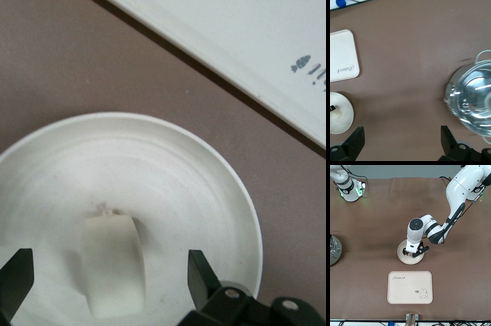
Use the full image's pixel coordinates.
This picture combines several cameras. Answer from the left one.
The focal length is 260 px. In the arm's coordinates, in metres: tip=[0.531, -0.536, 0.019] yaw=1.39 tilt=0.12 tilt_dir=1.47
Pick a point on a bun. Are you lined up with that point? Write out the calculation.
Bun: pixel (111, 261)
Spot straight below the gripper: (110, 265)
Offset right in the image ~ 0.000 m
Offset up in the image ~ 0.006 m
Image right, in the arm's axes = (cos(yaw), sin(yaw)) = (cos(1.39), sin(1.39)) = (0.180, 0.984)
Image up, in the arm's axes = (-sin(yaw), cos(yaw)) = (-0.984, 0.180)
Move = offset right * image right + offset up * image up = 0.000 * (0.180, 0.984) + 0.006 * (-0.984, 0.180) = (-0.006, 0.001) m
Target = tip + move = (0.531, -0.536) + (-0.006, 0.001) = (0.525, -0.535) m
Distance to move = sqrt((-0.006)**2 + 0.001**2) = 0.006 m
Lined up (within 0.02 m)? 0.006 < 0.02, so yes
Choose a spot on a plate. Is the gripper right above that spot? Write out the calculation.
Plate: pixel (29, 177)
Spot straight below the gripper: (110, 265)
Offset right in the image ~ -0.050 m
Offset up in the image ~ 0.055 m
Image right, in the arm's axes = (cos(yaw), sin(yaw)) = (cos(1.39), sin(1.39)) = (0.180, 0.984)
Image up, in the arm's axes = (-sin(yaw), cos(yaw)) = (-0.984, 0.180)
Move = offset right * image right + offset up * image up = -0.050 * (0.180, 0.984) + 0.055 * (-0.984, 0.180) = (-0.063, -0.039) m
Target = tip + move = (0.531, -0.536) + (-0.063, -0.039) = (0.468, -0.575) m
Distance to move = sqrt((-0.063)**2 + (-0.039)**2) = 0.074 m
Lined up (within 0.02 m)? 0.074 >= 0.02, so no
